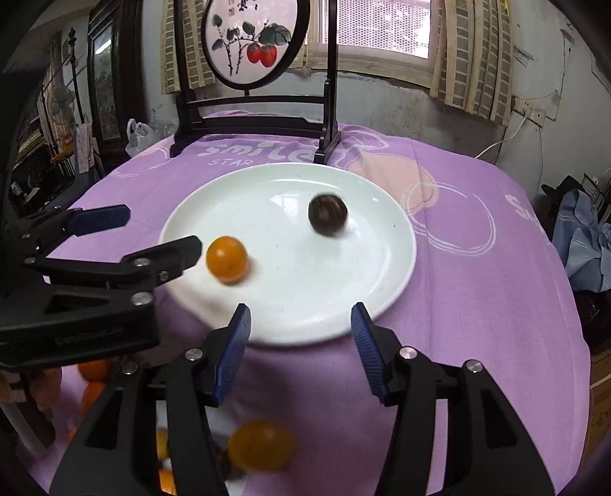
Prompt: Is the width of the dark round fruit at (327, 216) small enough for fingers that open to 2 centimetres?
[1] No
[2] Yes
Response: 1

Prompt: Using the black stand at (330, 108) as the baseline, is the dark round fruit at (327, 216) farther from the camera or closer to it?
[1] closer
[2] farther
Response: 1

Prompt: In the displayed image, does the black stand at (330, 108) lie down or up relative to the orange fruit at (227, 260)?
[1] up
[2] down
Response: 1

Prompt: The orange fruit at (227, 260) is the target. Which way does the dark round fruit at (327, 216) have to move in the image to reach it, right or left?
[1] left
[2] right
Response: 1

Prompt: If the black stand at (330, 108) were picked up and set down at the orange fruit at (227, 260), which way would it have moved across the image: left or right?
[1] right
[2] left
Response: 2

Prompt: The orange fruit at (227, 260) is staying where it is; to get the black stand at (330, 108) there, must it go farther from the camera or closer to it?
[1] closer
[2] farther
Response: 1

Prompt: The black stand at (330, 108) stays put while the white plate at (306, 294) is moved to it. Is that move closer to the camera or farther from the camera?
[1] farther
[2] closer
Response: 1

